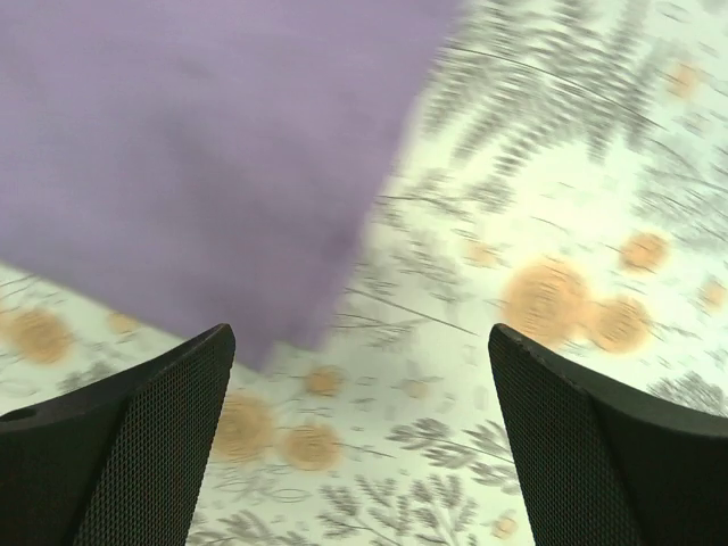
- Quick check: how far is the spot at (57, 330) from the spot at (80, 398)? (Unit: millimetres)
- Just about 167 mm.
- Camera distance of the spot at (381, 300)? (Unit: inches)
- 8.7 in from the camera.
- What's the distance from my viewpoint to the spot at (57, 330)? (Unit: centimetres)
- Its depth is about 22.0 cm.
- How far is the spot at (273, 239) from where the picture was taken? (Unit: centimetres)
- 21.4 cm from the camera.
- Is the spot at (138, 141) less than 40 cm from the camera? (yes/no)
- Yes.
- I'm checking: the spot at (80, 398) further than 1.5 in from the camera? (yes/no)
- Yes.
